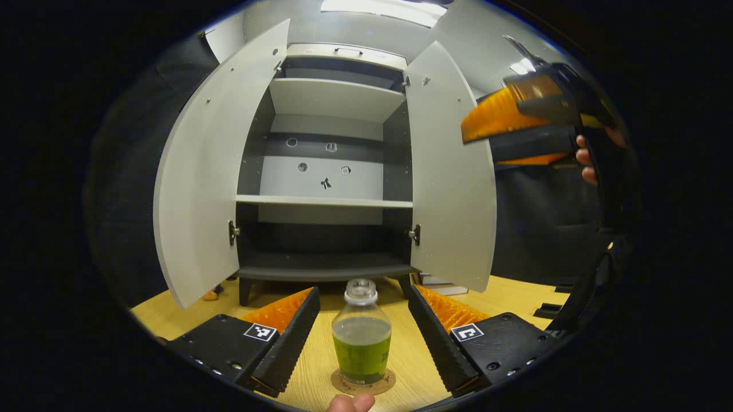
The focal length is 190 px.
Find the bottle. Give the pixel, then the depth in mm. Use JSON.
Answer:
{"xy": [362, 335], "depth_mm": 122}

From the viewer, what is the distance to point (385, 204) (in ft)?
1.40

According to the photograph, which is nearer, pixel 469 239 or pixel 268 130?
pixel 469 239

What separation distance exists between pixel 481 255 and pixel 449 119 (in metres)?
0.31

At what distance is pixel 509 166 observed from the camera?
2.608ft

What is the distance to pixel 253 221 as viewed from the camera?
1.612 ft

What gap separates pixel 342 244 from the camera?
648mm

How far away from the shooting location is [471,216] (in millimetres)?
279

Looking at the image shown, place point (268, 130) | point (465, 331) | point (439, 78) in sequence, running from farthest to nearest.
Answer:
point (268, 130) → point (439, 78) → point (465, 331)

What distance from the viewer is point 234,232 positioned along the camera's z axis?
312 millimetres

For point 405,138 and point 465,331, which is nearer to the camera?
point 465,331

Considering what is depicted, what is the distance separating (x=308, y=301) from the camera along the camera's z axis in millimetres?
121

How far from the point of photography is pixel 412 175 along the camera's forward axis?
0.49 meters

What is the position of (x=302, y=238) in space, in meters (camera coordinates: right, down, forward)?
(-0.221, 0.121, 0.606)

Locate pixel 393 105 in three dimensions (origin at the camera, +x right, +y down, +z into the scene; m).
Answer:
(0.104, -0.436, 0.576)

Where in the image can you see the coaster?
(387, 382)

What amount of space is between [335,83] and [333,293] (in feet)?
2.52

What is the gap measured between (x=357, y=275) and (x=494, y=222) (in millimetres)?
322

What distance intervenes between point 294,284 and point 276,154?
536 millimetres
